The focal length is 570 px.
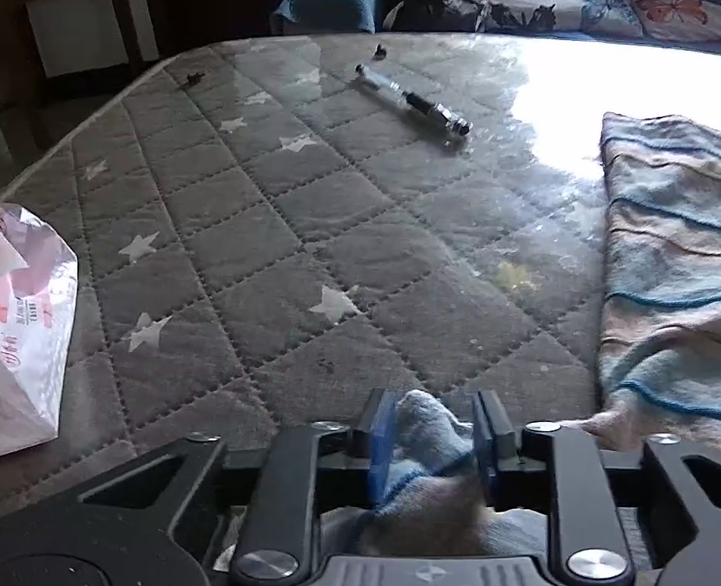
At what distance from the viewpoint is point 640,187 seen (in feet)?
0.84

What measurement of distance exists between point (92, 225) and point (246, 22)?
90.21 inches

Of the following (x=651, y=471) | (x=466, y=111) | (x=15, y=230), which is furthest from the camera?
(x=466, y=111)

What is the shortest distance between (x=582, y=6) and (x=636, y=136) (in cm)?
140.6

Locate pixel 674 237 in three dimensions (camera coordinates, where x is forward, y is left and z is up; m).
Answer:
(0.233, -0.146, 0.025)

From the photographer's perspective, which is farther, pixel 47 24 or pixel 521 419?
pixel 47 24

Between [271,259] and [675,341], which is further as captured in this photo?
[271,259]

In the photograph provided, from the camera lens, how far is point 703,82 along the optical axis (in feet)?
1.24

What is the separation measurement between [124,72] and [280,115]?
252.3cm

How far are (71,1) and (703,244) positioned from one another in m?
2.94

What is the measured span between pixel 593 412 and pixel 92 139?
1.391ft

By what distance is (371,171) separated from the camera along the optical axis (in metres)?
0.32

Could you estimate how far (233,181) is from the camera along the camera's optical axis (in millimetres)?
333

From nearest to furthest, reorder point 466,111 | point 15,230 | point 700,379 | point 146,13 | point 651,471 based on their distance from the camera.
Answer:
1. point 651,471
2. point 700,379
3. point 15,230
4. point 466,111
5. point 146,13

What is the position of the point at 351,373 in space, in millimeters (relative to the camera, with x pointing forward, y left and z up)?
(213, 4, -30)

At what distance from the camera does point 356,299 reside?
242mm

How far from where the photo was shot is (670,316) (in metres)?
0.20

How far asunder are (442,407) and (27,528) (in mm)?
138

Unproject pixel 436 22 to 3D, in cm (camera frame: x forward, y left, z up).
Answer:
(132.6, -18.3, 69.8)

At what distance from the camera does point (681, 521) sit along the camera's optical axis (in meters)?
0.07

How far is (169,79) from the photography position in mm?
500

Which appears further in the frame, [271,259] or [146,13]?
[146,13]

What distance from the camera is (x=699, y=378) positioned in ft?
0.59
